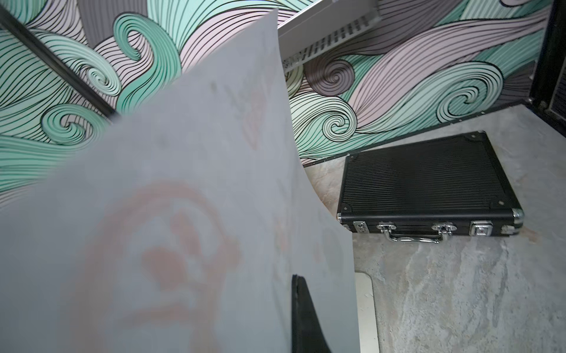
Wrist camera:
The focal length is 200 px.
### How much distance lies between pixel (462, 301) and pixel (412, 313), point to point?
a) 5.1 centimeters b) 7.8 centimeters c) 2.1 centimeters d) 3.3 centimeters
b

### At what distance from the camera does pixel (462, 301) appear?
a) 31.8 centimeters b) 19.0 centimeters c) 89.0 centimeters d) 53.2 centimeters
a

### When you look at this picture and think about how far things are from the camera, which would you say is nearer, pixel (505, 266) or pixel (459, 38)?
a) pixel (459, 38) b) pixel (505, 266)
b

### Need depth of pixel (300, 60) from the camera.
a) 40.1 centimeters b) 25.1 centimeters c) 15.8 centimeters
a

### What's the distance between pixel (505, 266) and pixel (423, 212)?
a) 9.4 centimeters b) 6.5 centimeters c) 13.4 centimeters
c

